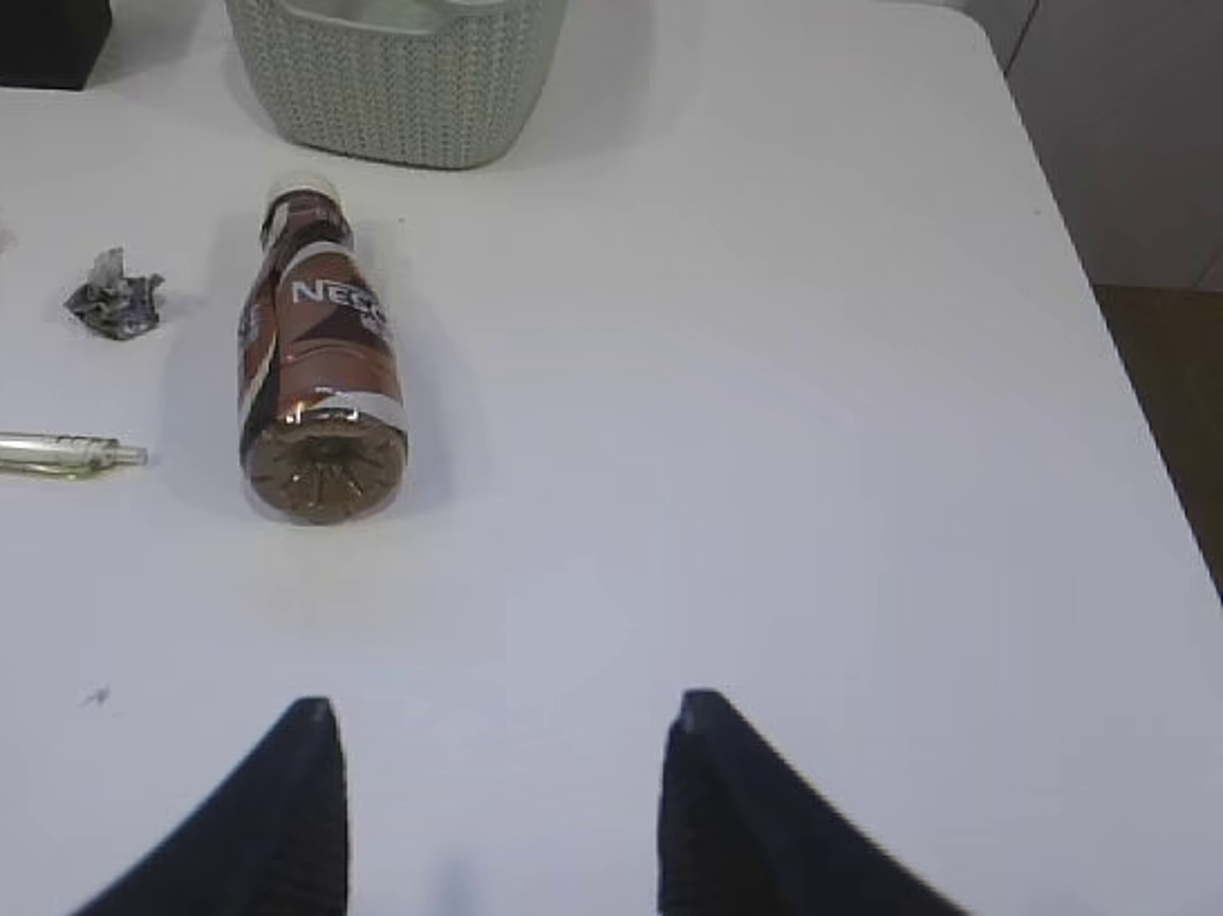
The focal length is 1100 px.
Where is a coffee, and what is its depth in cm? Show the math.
Location: (316, 359)
Opposite edges: (240, 357), (395, 354)
Span in the image = sqrt((395 - 240)**2 + (357 - 354)**2) = 155 px
Real span ~ 5.5 cm
Depth = focal length * real span / span in the image = 1100 * 5.5 / 155 = 39.0 cm
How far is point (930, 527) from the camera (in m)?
0.420
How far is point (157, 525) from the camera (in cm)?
40.0
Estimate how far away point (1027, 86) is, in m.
1.402
